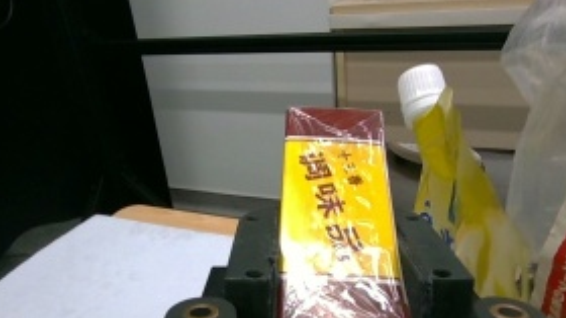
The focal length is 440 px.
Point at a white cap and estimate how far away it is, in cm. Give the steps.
Pixel: (421, 80)
Edges: (402, 105), (437, 68)
Size in the image = √((437 − 402)² + (105 − 68)²) = 51 px
True size ≈ 2.0 cm
Distance = focal length × true size / size in the image = 440 × 2.0 / 51 = 17.3 cm
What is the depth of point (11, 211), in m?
1.39
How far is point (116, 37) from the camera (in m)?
1.25
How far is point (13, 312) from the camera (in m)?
0.41
